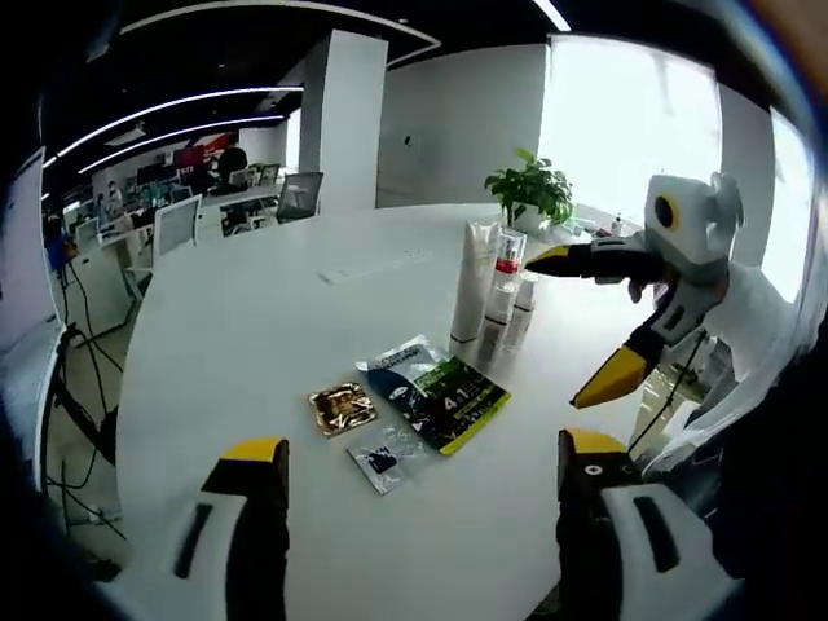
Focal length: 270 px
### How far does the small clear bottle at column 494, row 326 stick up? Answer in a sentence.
The small clear bottle at column 494, row 326 rises 110 mm from the table.

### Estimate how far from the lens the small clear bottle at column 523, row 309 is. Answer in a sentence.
Looking through the camera, the small clear bottle at column 523, row 309 is about 326 mm away.

